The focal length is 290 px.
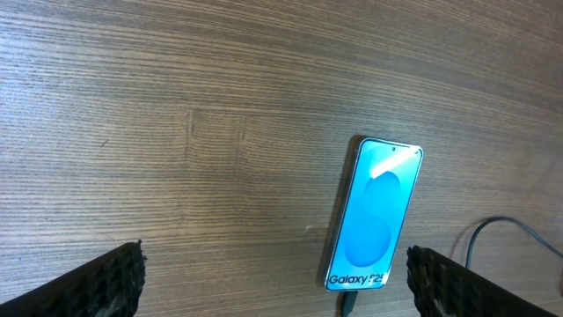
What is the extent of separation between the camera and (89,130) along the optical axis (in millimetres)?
178

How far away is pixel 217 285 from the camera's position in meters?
0.23

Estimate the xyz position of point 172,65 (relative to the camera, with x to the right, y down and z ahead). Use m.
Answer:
(-0.071, -0.061, 0.185)

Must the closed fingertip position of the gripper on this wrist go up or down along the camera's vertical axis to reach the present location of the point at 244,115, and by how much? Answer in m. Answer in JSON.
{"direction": "up", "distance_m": 0.066}

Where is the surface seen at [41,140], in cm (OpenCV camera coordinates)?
(-14.5, -1.2, 17.0)

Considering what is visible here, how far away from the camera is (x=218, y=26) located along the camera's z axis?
0.621 ft

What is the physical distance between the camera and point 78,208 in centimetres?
18.5

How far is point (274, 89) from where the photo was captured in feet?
0.69

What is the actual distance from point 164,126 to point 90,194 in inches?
2.58

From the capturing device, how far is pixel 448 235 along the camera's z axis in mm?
313

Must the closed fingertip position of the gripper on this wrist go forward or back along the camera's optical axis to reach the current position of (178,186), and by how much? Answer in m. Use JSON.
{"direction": "forward", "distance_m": 0.108}

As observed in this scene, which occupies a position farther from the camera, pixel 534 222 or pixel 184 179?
pixel 534 222

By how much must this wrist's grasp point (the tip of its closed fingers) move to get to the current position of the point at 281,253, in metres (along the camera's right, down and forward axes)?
(0.001, 0.046, 0.150)

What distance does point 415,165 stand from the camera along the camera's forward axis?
26.2 centimetres

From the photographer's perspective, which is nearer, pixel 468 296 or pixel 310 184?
pixel 468 296

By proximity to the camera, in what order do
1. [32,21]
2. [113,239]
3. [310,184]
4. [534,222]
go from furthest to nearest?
1. [534,222]
2. [310,184]
3. [113,239]
4. [32,21]

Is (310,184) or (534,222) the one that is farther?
(534,222)

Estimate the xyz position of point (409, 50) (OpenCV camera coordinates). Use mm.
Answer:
(110, -94, 244)

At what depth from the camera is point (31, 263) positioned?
0.18 metres

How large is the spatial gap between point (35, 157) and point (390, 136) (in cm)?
26.2

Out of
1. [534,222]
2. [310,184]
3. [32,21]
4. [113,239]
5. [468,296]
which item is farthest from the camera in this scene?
[534,222]

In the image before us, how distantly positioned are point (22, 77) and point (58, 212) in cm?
8.4

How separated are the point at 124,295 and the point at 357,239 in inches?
8.38

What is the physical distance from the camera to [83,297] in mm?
68

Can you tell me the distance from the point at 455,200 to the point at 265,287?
22.0 centimetres

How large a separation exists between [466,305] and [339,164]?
178 millimetres

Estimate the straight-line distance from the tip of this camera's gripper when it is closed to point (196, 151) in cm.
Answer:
12.9
